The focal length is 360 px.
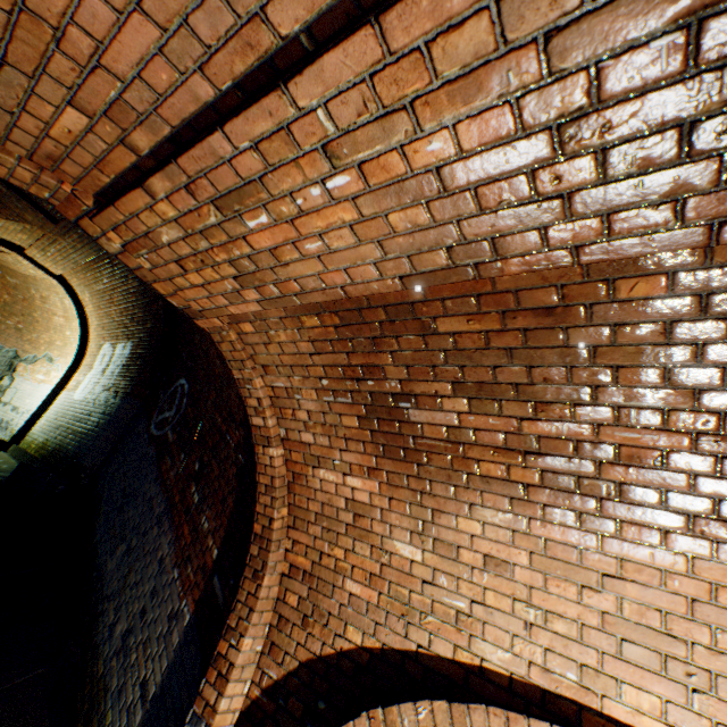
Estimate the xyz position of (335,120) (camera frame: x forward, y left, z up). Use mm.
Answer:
(1035, 79, 691)

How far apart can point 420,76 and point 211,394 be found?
4765mm

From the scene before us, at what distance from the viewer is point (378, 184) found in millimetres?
1155

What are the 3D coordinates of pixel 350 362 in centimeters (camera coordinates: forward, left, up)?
(220, 8, 0)

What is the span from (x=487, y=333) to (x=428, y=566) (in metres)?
1.53

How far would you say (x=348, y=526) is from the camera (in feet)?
8.67

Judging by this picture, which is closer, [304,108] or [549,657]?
[304,108]

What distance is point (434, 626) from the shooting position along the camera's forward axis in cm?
218

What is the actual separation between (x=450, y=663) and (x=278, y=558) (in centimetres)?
148

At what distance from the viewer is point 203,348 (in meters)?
5.25

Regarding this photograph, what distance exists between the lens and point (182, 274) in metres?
2.09

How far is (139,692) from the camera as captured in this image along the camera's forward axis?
3.23m

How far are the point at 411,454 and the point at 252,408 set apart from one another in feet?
4.68

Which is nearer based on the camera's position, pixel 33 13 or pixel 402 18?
pixel 402 18

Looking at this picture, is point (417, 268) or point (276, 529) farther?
point (276, 529)

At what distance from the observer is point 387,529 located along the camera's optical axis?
2.43 m

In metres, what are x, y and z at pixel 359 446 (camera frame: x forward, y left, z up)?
(2.48, 0.03, -0.57)

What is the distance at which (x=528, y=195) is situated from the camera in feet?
3.34

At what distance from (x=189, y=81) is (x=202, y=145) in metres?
0.18

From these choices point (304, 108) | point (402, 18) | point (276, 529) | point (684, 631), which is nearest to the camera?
point (402, 18)

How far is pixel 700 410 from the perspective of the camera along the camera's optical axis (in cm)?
133

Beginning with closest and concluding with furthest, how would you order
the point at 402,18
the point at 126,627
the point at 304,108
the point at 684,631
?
the point at 402,18 < the point at 304,108 < the point at 684,631 < the point at 126,627

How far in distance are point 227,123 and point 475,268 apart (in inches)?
37.4
